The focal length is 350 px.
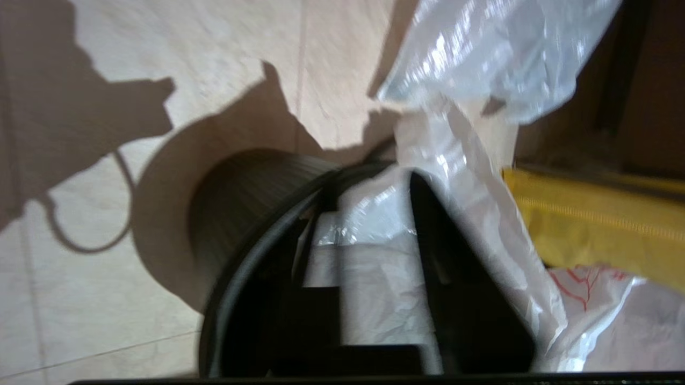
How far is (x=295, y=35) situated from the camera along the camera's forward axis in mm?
434

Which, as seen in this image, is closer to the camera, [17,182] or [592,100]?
[17,182]

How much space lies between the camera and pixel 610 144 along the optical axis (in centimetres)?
68.3

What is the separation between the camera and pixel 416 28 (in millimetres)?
461

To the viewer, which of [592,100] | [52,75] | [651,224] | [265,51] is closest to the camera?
[52,75]

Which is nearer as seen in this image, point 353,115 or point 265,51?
point 265,51

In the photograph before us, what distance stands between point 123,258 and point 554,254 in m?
0.67

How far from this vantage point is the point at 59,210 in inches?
14.62

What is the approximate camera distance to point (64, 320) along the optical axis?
1.301 ft

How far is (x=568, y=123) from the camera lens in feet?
2.44

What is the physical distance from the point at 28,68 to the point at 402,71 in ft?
1.34

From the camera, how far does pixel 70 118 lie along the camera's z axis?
35.8 centimetres

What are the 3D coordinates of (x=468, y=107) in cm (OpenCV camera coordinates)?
(21.5, -14.6, 60.3)

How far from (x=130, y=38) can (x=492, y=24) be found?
425 millimetres

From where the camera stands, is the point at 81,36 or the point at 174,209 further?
the point at 174,209

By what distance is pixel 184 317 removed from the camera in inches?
18.36

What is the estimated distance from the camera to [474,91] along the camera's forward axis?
1.728 ft

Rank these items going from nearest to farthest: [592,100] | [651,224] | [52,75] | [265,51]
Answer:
1. [52,75]
2. [265,51]
3. [651,224]
4. [592,100]

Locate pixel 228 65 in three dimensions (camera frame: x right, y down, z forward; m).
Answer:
(-0.134, -0.148, 0.411)

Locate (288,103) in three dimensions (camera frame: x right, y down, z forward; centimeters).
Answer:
(-7.0, -11.5, 45.5)

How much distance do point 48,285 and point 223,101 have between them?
28.1 cm

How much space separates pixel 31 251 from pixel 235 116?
10.22 inches

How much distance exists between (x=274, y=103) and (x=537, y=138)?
55.0 cm
